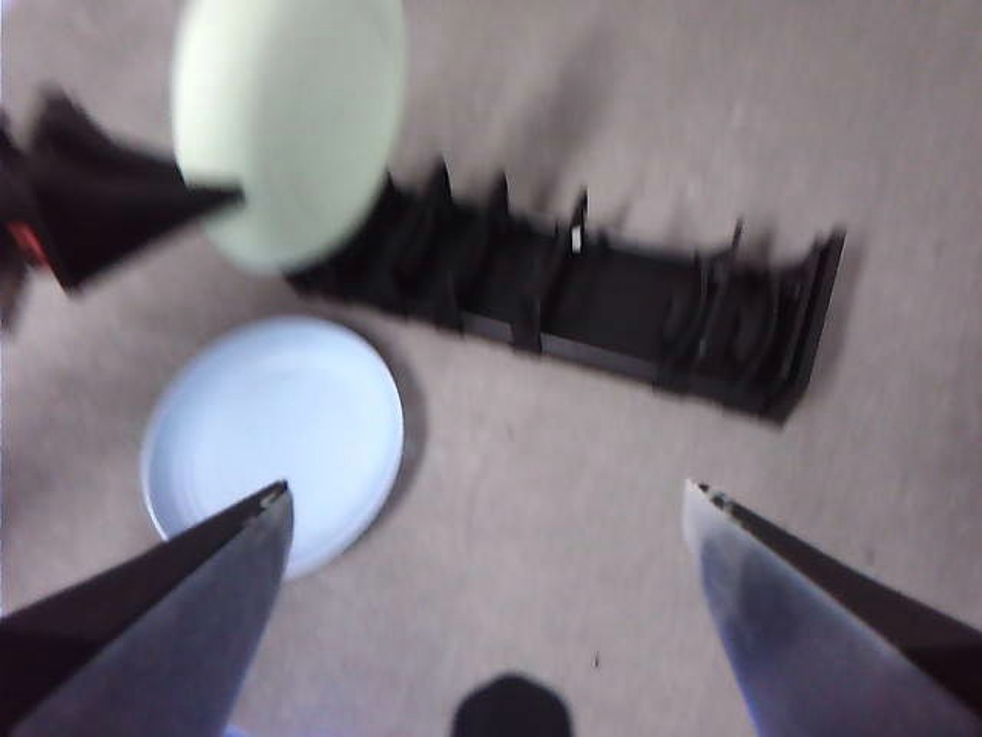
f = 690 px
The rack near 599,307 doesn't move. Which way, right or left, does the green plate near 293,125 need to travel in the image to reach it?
Right
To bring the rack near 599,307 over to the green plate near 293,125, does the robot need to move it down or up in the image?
Up
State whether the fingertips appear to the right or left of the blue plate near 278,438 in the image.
Right
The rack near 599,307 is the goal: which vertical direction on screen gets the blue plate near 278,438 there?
Up
